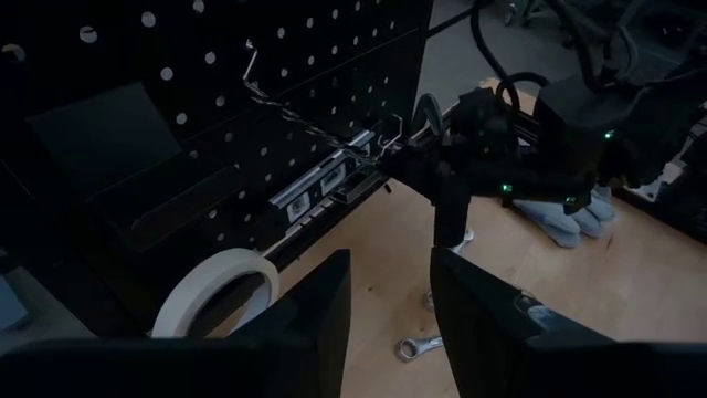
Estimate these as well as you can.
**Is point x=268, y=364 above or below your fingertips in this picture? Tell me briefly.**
In the picture, point x=268, y=364 is below the fingertips.

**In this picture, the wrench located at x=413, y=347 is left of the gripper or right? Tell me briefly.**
Easy: right.

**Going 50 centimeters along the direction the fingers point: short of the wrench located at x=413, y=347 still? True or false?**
false

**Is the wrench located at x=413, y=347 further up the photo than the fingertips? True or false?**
False.

